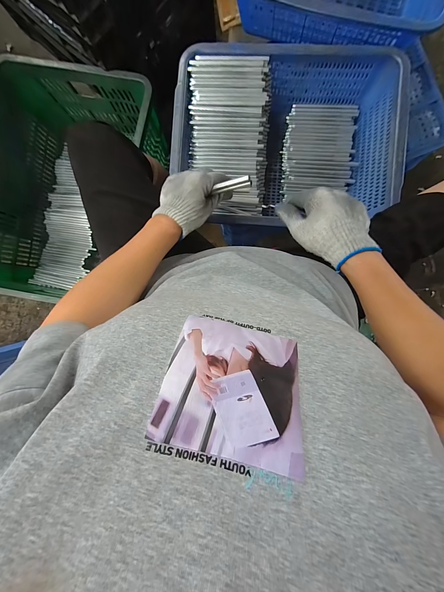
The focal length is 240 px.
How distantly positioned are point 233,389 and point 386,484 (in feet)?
0.316

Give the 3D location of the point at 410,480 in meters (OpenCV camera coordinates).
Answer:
(0.108, 0.106, 0.138)

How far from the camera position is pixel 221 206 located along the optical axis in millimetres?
519

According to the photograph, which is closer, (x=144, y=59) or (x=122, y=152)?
(x=122, y=152)

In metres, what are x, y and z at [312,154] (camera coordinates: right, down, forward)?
(0.208, -0.324, 0.552)

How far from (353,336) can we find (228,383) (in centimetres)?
12.1

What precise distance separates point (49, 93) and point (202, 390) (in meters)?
1.021

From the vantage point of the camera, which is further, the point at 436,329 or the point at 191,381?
the point at 436,329

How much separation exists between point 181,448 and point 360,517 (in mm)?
99

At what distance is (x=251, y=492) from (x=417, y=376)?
8.23 inches

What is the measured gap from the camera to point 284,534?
0.115 metres

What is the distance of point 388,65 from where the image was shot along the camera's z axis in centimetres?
46.4

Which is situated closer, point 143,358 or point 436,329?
point 143,358

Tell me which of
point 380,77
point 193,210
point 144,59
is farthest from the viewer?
point 144,59

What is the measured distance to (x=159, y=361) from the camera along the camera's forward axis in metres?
0.176

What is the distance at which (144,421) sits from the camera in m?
0.151

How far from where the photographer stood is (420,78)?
581mm

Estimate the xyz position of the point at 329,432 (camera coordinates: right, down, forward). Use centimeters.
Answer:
(6.6, 8.4, 14.8)

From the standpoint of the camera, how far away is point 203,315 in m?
0.210

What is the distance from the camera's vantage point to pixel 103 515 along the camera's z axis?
0.394ft

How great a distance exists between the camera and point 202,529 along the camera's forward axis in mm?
114

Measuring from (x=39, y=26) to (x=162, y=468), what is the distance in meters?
1.207

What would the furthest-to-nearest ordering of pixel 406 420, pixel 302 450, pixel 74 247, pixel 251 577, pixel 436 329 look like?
pixel 74 247
pixel 436 329
pixel 406 420
pixel 302 450
pixel 251 577
